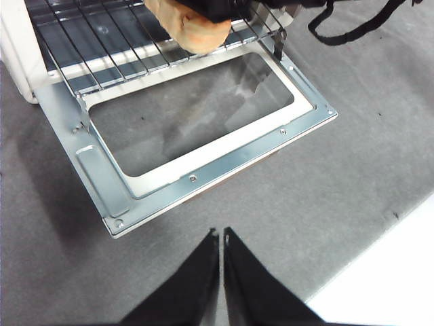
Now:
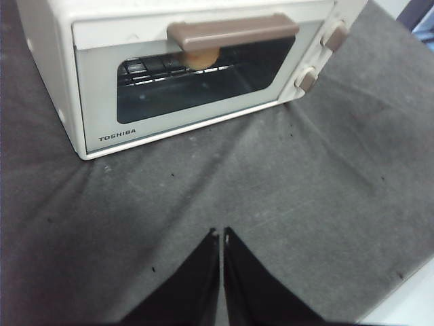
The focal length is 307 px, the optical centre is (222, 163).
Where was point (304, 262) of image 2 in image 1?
[292, 206]
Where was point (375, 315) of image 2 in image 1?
[366, 259]
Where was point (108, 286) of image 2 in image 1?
[73, 241]
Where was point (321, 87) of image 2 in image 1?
[313, 15]
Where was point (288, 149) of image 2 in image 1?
[275, 85]
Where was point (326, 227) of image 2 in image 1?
[316, 168]
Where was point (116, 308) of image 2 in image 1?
[83, 264]
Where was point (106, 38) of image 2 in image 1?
out of view
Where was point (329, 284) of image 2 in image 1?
[319, 227]
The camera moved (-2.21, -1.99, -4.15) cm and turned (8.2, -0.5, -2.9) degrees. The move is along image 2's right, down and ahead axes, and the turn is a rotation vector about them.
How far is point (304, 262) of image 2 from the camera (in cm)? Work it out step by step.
Same point in image 1: (292, 206)
Lens distortion: small
With the camera's turn undone = (292, 206) rotated by (-8.2, 0.5, 2.9) degrees = (294, 256)
Shift in x = 294 - 304 = -10 px
Pixels from centre = 294 - 222 = 72 px
Depth = (focal length × move right - pixels from centre × move ahead) / shift = (307 × (-2.21) - 72 × (-4.15)) / (-10) = (-678.47 - (-298.8)) / (-10) = -379.67 / (-10) = 38.0 cm
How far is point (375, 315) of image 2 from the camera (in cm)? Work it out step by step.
Same point in image 1: (366, 259)
Lens distortion: small
With the camera's turn undone = (366, 259) rotated by (-8.2, 0.5, 2.9) degrees = (372, 318)
Shift in x = 372 - 375 = -3 px, too small to triangulate
Estimated depth ≈ 36.9 cm
